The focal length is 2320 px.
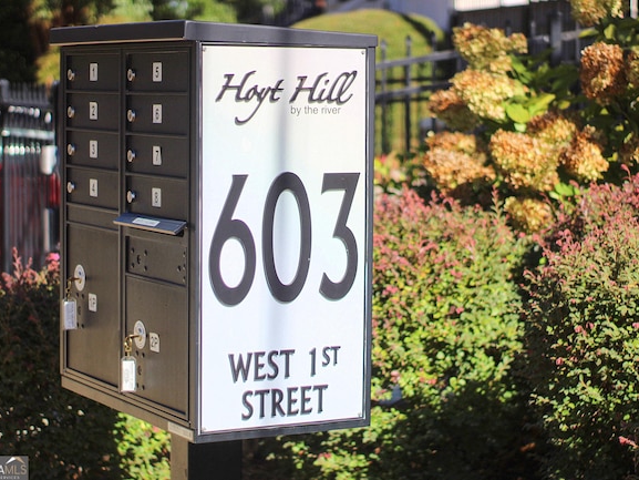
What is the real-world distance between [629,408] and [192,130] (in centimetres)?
213

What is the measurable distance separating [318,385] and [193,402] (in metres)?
0.60

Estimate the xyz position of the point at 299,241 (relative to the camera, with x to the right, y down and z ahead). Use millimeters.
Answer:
(-71, 4, 8211)

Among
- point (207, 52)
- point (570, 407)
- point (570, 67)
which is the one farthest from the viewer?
point (570, 67)

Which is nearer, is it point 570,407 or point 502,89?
point 570,407

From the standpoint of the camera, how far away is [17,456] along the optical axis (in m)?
11.2

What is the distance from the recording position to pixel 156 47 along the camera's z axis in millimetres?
8193

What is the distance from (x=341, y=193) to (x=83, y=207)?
1512 millimetres

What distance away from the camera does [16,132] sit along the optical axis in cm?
1751

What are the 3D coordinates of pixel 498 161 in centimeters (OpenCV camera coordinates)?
(92, -40, 1188)

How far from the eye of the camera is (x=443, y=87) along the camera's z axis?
1874 centimetres

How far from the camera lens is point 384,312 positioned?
10.8m

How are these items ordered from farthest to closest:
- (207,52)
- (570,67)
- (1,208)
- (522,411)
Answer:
(1,208), (570,67), (522,411), (207,52)

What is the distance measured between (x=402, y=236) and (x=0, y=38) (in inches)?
1260

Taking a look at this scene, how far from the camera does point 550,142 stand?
12114 mm

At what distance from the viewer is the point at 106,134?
9005 mm

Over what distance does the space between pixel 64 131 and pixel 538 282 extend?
208 cm

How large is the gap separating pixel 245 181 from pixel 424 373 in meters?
2.98

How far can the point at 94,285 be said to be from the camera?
9.30m

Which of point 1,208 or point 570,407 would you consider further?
point 1,208

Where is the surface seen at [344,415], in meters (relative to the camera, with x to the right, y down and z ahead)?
(0.09, 0.64, 8.46)

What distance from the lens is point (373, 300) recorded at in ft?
35.4
